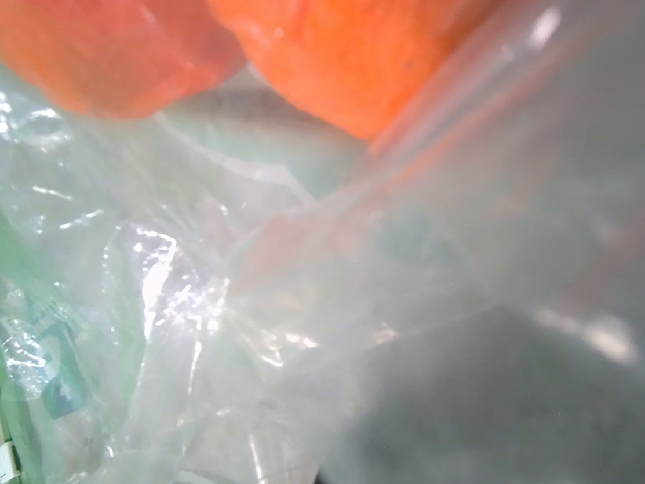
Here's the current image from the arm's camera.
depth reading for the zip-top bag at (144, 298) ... 4.7 inches
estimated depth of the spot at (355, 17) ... 1.9 inches
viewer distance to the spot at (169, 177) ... 4.1 inches
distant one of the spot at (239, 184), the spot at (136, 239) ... the spot at (136, 239)
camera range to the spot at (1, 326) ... 7.0 inches
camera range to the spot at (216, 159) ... 3.8 inches
